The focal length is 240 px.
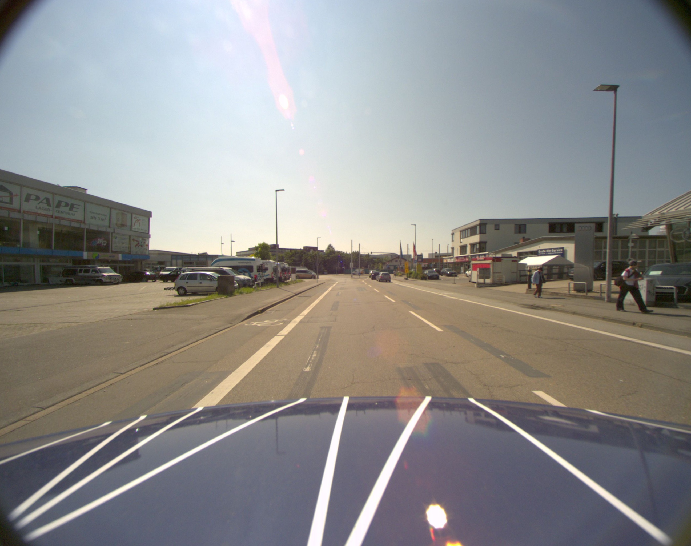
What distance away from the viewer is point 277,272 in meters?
22.6

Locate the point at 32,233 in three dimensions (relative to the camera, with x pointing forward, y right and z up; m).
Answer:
(25.83, -33.44, 4.48)

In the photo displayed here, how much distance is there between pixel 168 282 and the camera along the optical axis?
33112 millimetres

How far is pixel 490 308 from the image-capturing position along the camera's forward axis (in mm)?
10841

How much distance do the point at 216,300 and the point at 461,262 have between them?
54.0m

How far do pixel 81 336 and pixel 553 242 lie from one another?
39368 millimetres

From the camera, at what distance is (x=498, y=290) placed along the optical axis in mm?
18926

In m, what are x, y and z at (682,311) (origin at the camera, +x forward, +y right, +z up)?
(8.26, 11.41, -1.23)

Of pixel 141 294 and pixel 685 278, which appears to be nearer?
pixel 685 278

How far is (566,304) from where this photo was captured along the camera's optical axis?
1116 centimetres

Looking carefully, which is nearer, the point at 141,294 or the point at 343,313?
the point at 343,313

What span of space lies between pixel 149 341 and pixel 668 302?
59.4ft

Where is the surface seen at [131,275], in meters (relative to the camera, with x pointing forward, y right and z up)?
(32.54, -28.87, 0.04)

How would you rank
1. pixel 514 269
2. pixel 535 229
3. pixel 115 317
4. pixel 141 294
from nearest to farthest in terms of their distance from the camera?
pixel 115 317, pixel 141 294, pixel 514 269, pixel 535 229

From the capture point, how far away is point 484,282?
21748mm

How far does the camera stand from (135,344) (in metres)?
5.71

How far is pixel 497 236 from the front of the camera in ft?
151

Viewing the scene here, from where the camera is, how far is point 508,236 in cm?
4608

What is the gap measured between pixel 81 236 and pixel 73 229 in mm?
7542

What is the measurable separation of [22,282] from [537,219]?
7336cm

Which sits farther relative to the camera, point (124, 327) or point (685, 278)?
point (685, 278)

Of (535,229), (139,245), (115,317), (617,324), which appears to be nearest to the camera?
(617,324)

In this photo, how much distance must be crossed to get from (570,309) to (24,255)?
43243mm
